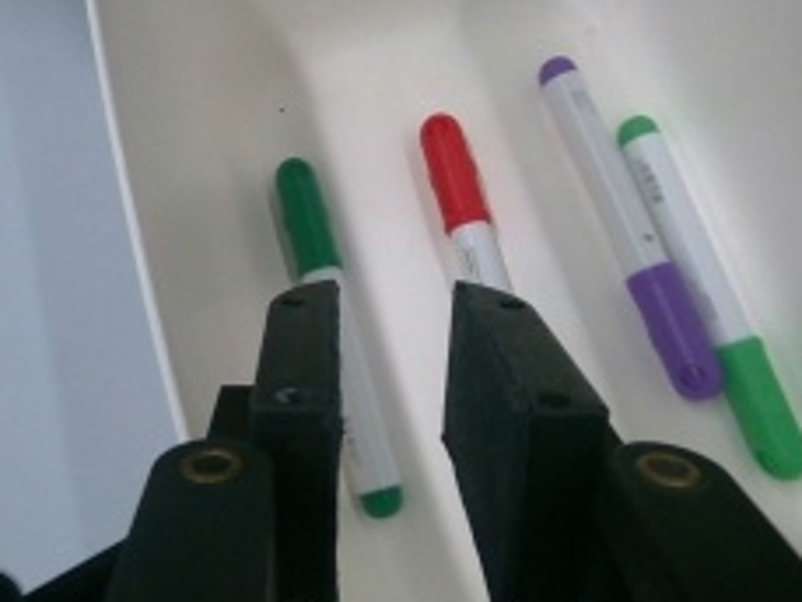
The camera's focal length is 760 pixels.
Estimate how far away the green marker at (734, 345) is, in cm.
25.9
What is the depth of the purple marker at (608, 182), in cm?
27.9
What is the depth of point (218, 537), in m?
0.06
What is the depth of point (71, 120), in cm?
32.7
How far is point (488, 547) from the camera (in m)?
0.08
